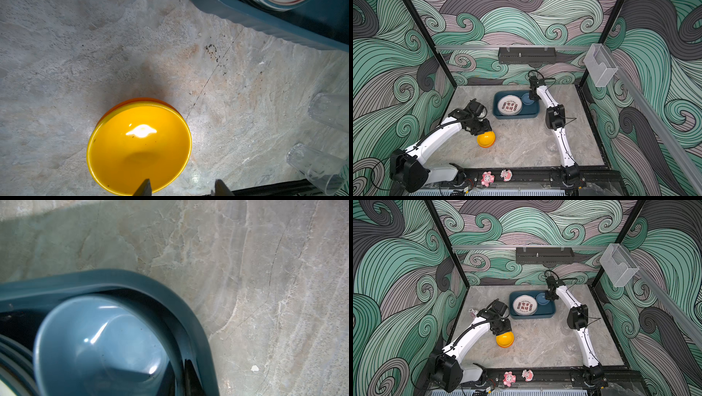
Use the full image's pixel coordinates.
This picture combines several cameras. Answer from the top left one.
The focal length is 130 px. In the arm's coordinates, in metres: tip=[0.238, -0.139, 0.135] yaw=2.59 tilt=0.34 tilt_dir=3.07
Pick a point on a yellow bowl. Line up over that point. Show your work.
Yellow bowl: pixel (138, 150)
Going straight down, the gripper lands at: (161, 129)
Offset right in the image ≈ -0.032 m
Offset up in the image ≈ -0.034 m
Image right, in the arm's axes = (cos(yaw), sin(yaw)) = (cos(2.59), sin(2.59)) = (-0.852, 0.524)
Image up, in the arm's axes = (-sin(yaw), cos(yaw)) = (-0.524, -0.852)
Move = offset right × image right + offset up × image up = -0.032 × (-0.852, 0.524) + (-0.034) × (-0.524, -0.852) = (0.045, 0.012) m
Target = tip + move = (0.238, -0.139) + (0.045, 0.012) = (0.283, -0.127) m
Distance to move = √(0.045² + 0.012²) = 0.047 m
Lined up to begin with (within 0.02 m)? 0.047 ≥ 0.02, so no
